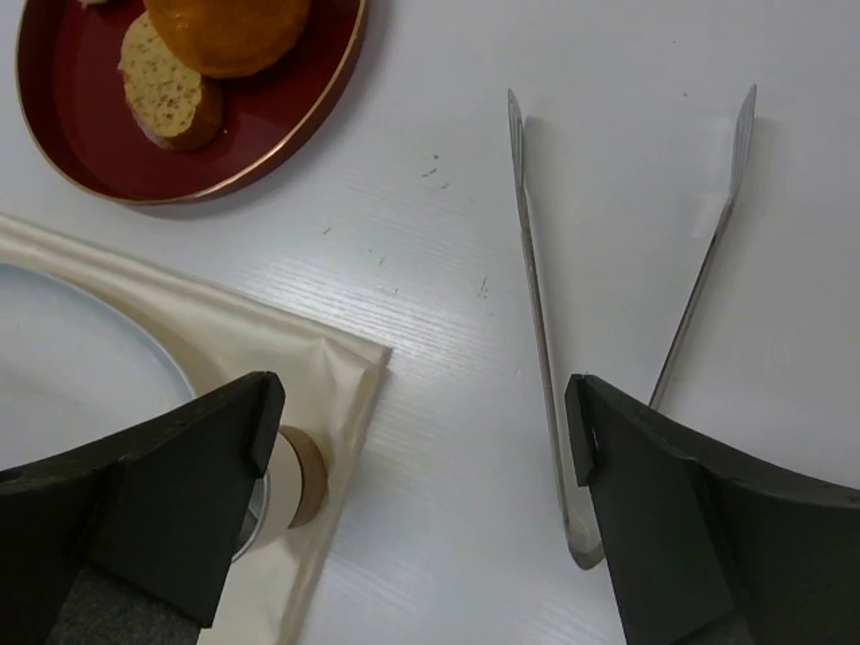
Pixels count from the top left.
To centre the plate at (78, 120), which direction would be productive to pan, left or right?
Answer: left
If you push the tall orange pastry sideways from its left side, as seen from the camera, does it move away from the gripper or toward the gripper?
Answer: toward the gripper
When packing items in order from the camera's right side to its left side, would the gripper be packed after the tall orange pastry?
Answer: no
